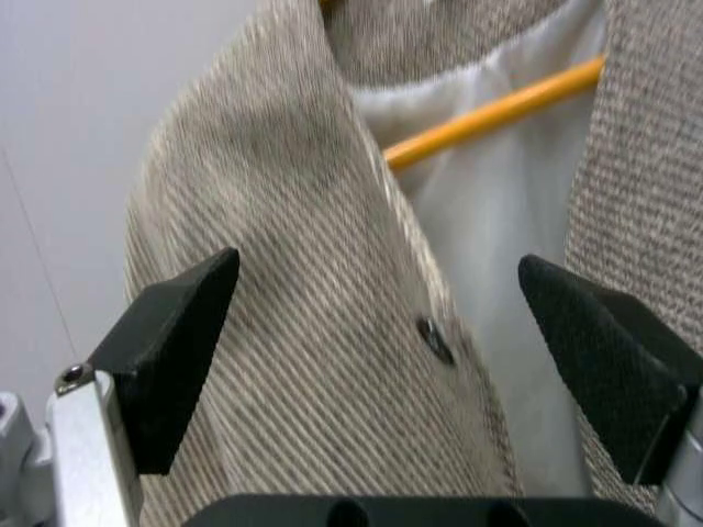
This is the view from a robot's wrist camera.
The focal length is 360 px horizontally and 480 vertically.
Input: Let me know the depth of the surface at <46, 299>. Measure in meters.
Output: The depth is 0.475 m.
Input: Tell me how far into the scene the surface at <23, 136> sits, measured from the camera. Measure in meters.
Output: Somewhere near 0.474 m.
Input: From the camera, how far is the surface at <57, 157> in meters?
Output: Somewhere near 0.493 m.
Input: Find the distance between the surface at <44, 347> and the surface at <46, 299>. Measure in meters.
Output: That's roughly 0.048 m.
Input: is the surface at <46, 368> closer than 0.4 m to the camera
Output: nope
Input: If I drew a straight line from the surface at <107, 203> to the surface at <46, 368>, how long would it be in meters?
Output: 0.185 m or so.
